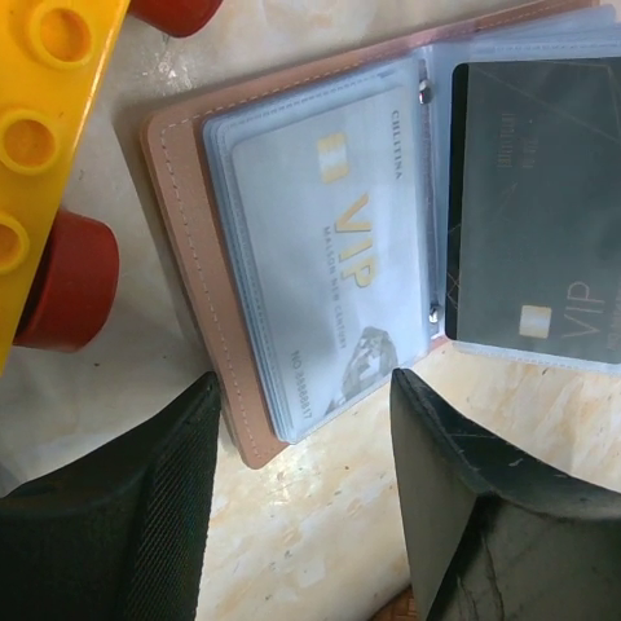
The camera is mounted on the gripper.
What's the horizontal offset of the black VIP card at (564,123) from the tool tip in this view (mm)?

64 mm right.

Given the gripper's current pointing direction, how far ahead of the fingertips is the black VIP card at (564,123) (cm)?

4.5 cm.

